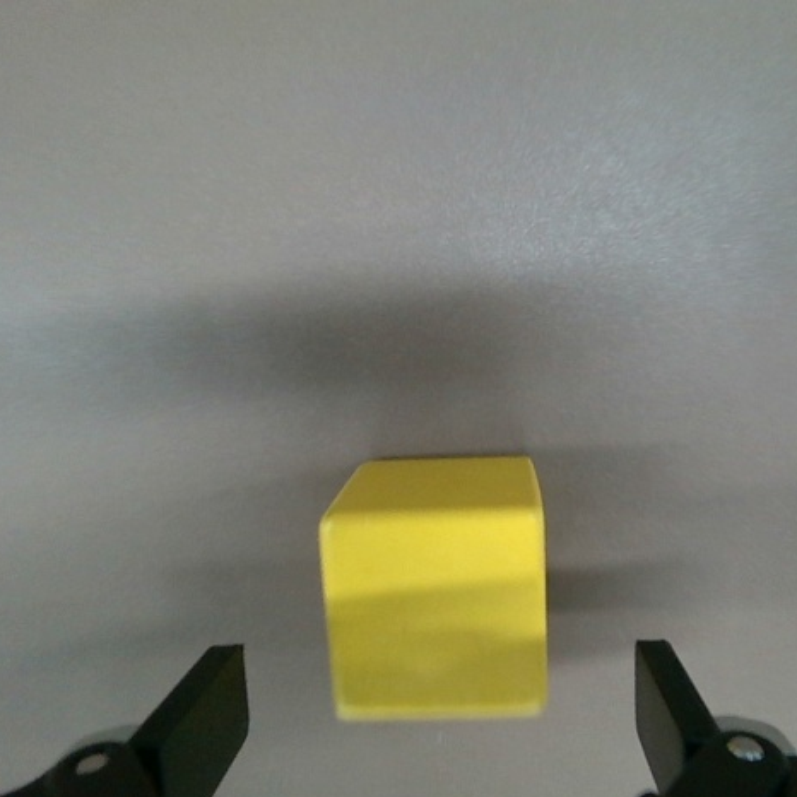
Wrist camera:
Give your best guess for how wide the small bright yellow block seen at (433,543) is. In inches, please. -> 1.9 inches
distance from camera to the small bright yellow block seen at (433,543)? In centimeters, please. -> 14.6 centimeters
